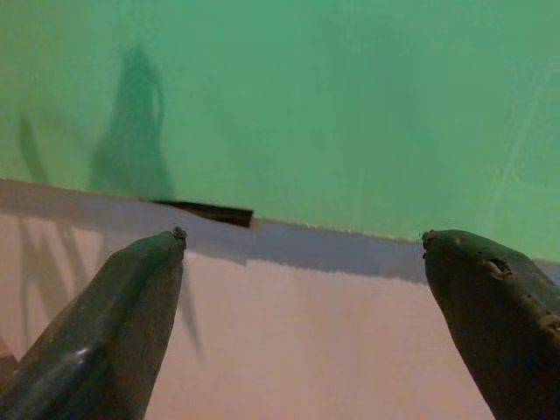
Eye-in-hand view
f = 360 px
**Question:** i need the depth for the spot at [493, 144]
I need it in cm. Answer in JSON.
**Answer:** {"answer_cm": 18.7}

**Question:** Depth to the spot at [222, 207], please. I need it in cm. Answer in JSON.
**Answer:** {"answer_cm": 25.1}

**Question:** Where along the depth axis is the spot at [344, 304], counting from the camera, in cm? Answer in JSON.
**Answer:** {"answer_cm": 31.0}

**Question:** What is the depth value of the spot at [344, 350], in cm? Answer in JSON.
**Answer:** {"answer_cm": 35.1}

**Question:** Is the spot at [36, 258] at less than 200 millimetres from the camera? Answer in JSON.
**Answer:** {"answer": false}

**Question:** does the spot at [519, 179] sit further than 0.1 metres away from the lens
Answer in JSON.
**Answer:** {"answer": true}

